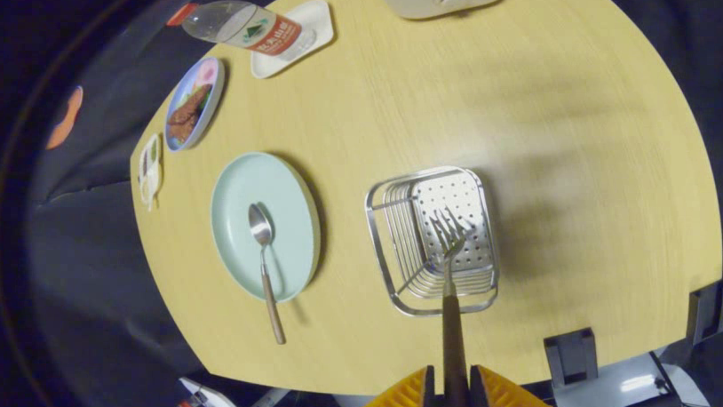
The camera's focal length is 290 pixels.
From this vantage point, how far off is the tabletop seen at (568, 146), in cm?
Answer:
about 19.6 cm
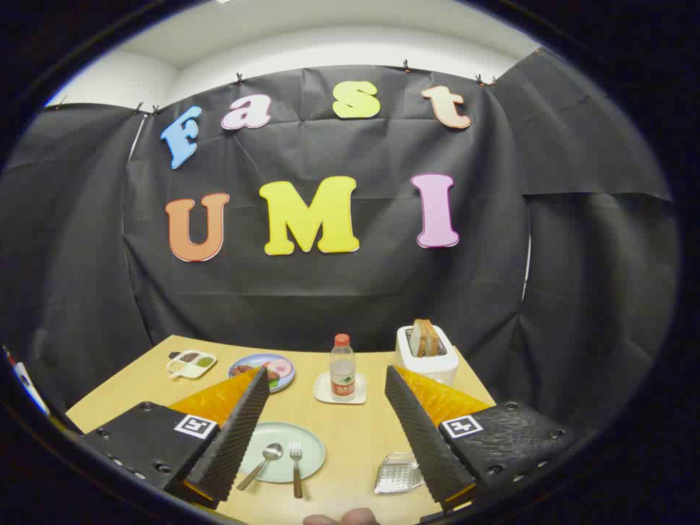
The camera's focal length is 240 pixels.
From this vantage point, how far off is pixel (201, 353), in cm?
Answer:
about 63.4 cm
